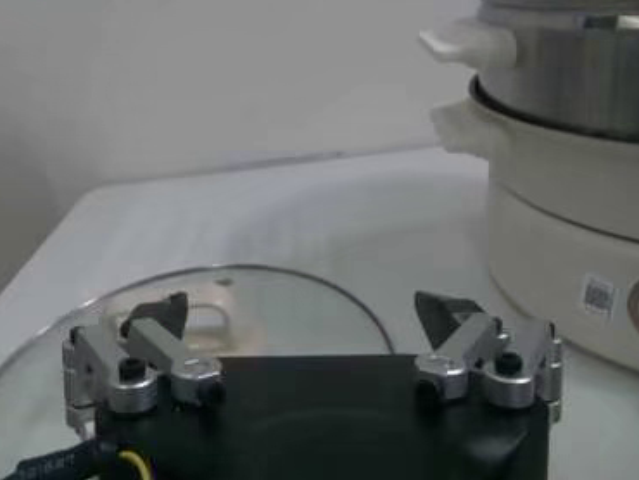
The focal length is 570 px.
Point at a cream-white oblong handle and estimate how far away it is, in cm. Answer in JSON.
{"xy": [472, 44], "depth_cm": 34.0}
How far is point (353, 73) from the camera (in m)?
0.705
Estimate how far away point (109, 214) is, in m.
0.662
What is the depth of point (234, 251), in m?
0.542
